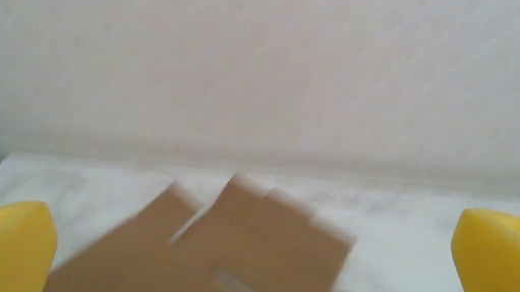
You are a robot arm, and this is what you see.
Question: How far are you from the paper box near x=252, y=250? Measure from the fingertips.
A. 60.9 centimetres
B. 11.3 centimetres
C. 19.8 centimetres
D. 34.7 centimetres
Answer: D

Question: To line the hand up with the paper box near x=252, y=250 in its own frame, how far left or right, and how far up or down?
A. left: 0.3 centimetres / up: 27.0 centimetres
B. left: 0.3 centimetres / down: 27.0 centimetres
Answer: B

